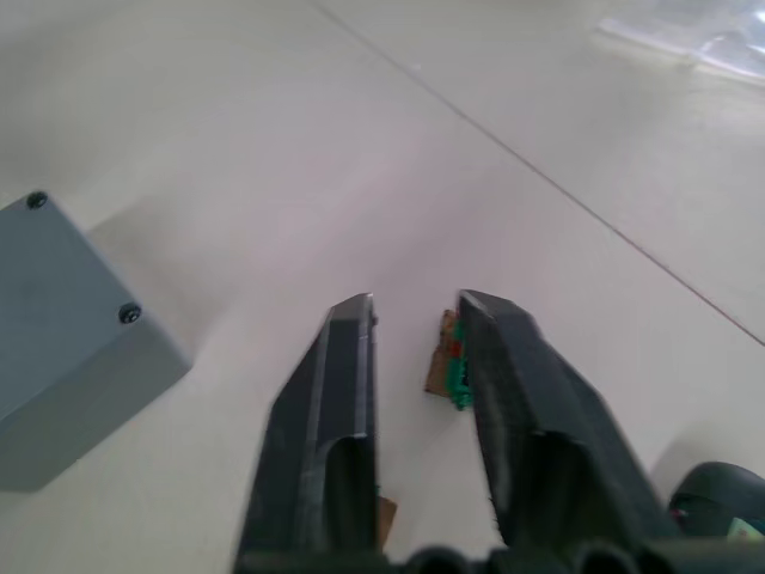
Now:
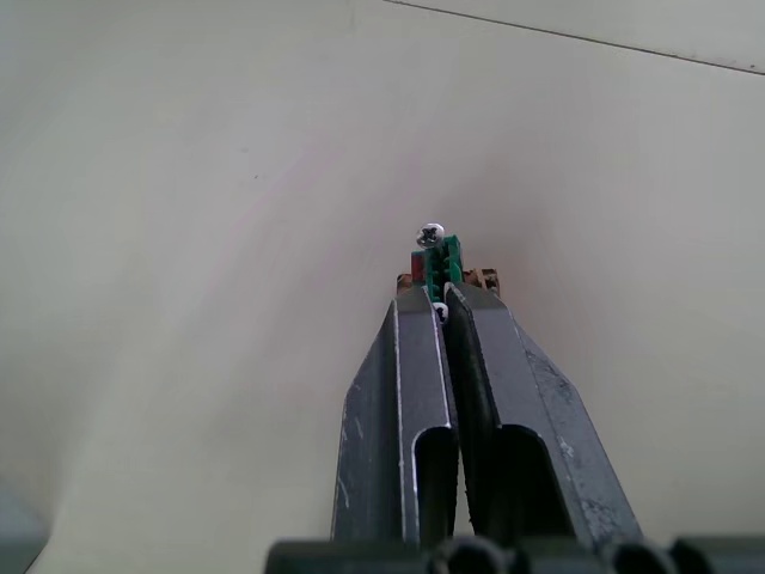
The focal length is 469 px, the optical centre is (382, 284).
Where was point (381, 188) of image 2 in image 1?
[462, 255]
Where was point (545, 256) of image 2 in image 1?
[538, 327]
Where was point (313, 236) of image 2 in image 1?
[417, 268]
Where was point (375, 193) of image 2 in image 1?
[458, 257]
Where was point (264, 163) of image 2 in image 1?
[397, 212]
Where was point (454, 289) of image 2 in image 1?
on the gripper
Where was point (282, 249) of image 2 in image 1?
[397, 269]
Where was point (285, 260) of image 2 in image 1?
[398, 276]
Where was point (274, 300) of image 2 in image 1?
[387, 297]
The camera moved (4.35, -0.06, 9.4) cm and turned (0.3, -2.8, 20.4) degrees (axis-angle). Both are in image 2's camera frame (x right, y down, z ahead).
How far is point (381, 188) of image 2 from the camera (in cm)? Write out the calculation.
Same point in image 1: (462, 255)
Lens distortion: small
With the camera's turn undone = (462, 255) rotated by (-0.3, 2.8, -20.4) degrees = (470, 227)
Disparity in x = 470 - 381 = 89 px
Pixels from centre = 470 - 382 = 88 px
Depth = (focal length * move right - pixels from centre * move ahead) / disparity = (469 * 4.35 - 88 * 9.4) / 89 = (2040.15 - 827.2) / 89 = 1212.95 / 89 = 13.6 cm
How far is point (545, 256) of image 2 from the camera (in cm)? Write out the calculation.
Same point in image 1: (538, 327)
Lens distortion: small
With the camera's turn undone = (538, 327) rotated by (-0.3, 2.8, -20.4) degrees = (569, 268)
Disparity in x = 569 - 545 = 24 px
Pixels from centre = 569 - 382 = 187 px
Depth = (focal length * move right - pixels from centre * move ahead) / disparity = (469 * 4.35 - 187 * 9.4) / 24 = (2040.15 - 1757.8) / 24 = 282.35 / 24 = 11.8 cm
